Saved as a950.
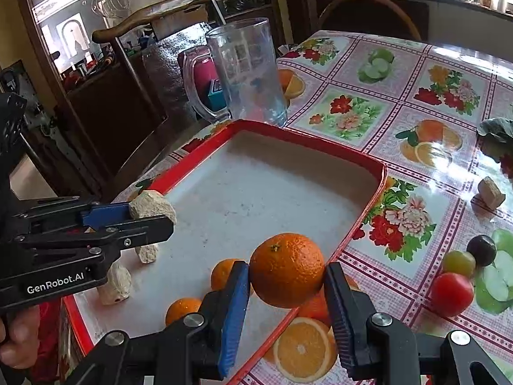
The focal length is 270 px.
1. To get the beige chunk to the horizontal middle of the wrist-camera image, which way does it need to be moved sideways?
right
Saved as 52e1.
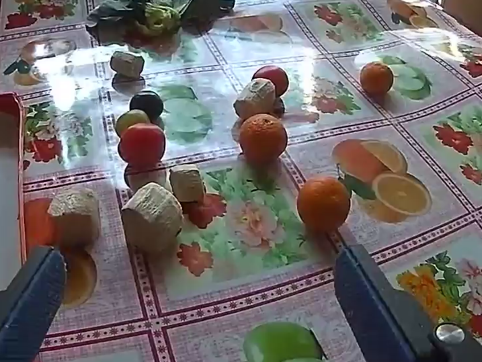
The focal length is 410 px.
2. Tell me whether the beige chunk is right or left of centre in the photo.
left
